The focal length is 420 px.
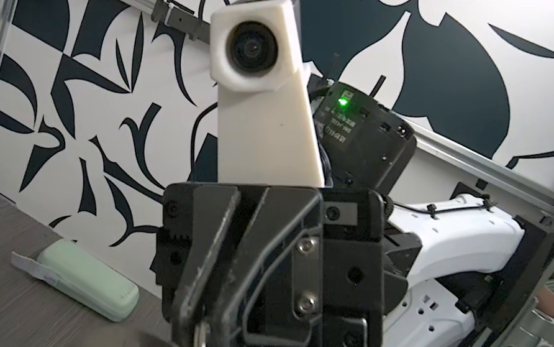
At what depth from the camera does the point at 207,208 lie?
154 mm

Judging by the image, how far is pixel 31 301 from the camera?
581 mm

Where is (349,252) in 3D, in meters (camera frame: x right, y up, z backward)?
(0.029, -0.031, -0.188)

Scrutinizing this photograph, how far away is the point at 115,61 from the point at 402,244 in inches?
24.87

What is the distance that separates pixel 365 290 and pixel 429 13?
61.1 centimetres

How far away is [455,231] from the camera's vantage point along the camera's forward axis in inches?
14.82

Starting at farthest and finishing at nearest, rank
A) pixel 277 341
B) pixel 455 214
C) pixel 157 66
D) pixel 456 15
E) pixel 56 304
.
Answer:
pixel 157 66
pixel 456 15
pixel 56 304
pixel 455 214
pixel 277 341

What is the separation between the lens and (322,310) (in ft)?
0.598

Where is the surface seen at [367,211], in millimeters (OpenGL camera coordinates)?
(36, -15, -188)

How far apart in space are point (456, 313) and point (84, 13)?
2.408ft

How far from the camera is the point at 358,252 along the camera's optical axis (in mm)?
188

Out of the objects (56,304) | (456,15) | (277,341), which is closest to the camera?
(277,341)

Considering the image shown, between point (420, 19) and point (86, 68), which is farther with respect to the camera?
point (86, 68)

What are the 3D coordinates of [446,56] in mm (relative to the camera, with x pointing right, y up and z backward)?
(252, 171, -704)

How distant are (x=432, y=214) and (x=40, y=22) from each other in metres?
0.762

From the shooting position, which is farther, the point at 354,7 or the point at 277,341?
the point at 354,7

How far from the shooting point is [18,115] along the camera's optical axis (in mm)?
786

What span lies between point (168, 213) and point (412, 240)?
0.204 meters

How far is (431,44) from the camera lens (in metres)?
0.702

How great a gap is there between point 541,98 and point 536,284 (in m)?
0.340

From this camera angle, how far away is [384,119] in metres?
0.247

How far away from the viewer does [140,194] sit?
79.3 cm

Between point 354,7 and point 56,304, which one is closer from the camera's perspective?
point 56,304
